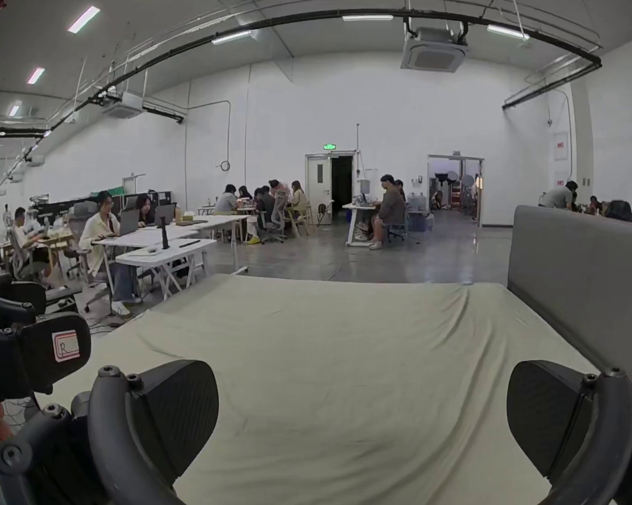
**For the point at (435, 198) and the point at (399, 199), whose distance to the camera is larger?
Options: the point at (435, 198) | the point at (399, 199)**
the point at (435, 198)

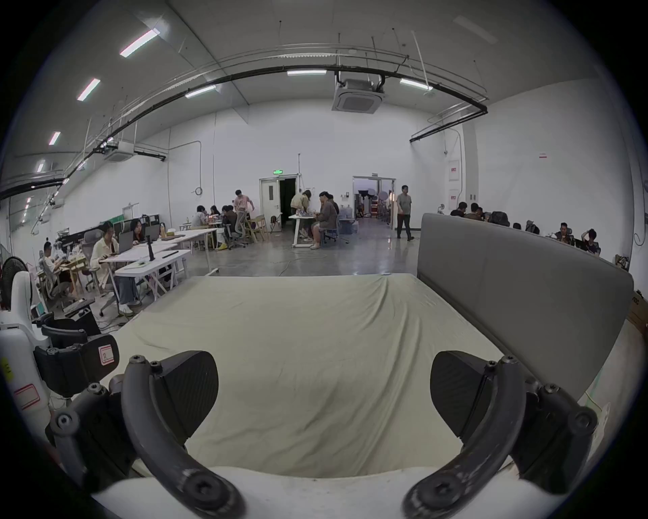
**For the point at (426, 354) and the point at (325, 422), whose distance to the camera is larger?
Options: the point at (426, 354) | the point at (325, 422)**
the point at (426, 354)

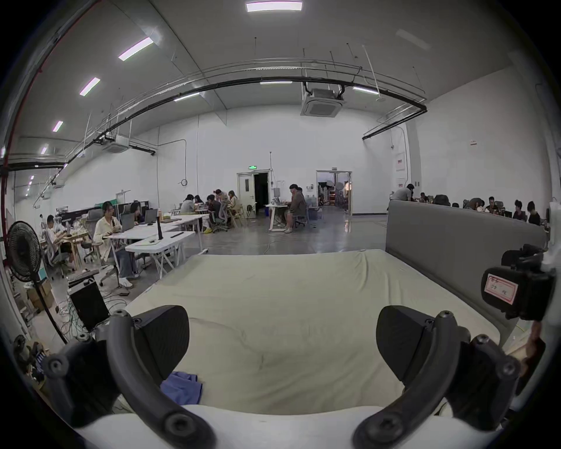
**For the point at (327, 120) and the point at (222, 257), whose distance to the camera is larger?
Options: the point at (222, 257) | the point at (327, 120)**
the point at (327, 120)

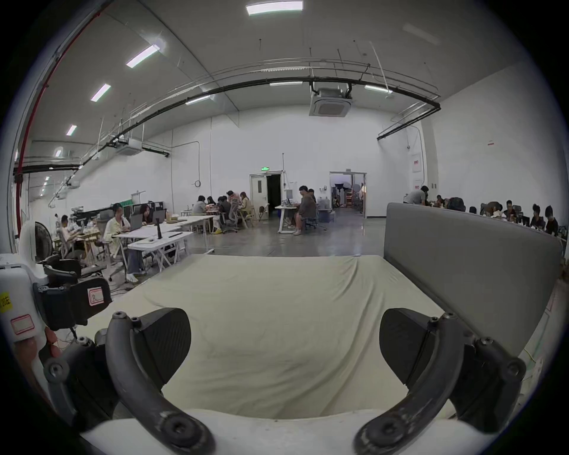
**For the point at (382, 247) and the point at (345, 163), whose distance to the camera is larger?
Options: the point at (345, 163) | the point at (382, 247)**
the point at (345, 163)

